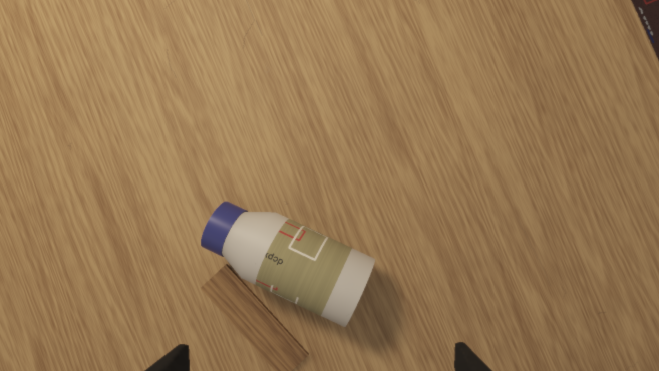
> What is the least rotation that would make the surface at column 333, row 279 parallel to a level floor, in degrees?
approx. 12 deg
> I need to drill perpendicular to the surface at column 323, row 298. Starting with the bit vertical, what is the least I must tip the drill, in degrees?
approx. 21 deg
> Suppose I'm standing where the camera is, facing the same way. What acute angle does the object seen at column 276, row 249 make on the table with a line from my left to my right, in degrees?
approx. 25 deg
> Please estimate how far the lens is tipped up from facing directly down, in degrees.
approx. 6 deg
